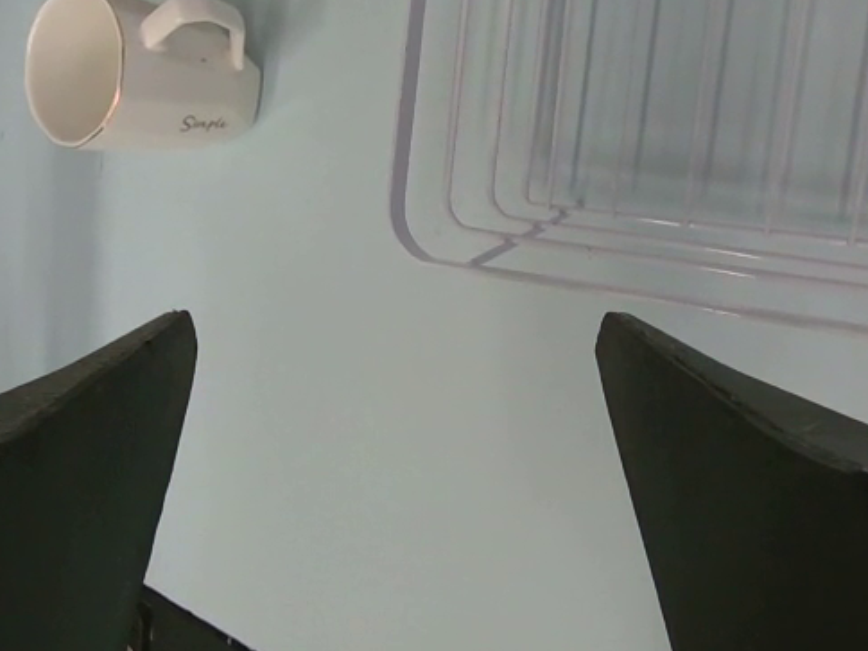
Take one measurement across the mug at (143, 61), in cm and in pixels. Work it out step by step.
Real span ≈ 7.6 cm
Endpoints: (143, 0), (143, 147)
Span in the image = 147 - 0 = 147 px
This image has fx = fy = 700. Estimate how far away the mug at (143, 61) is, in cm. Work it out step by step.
Depth = focal length * real span / span in the image = 700 * 7.6 / 147 = 36.2 cm
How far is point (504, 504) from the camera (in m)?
0.364
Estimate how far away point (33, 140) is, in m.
0.573
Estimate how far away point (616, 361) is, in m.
0.140
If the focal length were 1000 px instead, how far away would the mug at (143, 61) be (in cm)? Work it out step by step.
Depth = focal length * real span / span in the image = 1000 * 7.6 / 147 = 51.7 cm
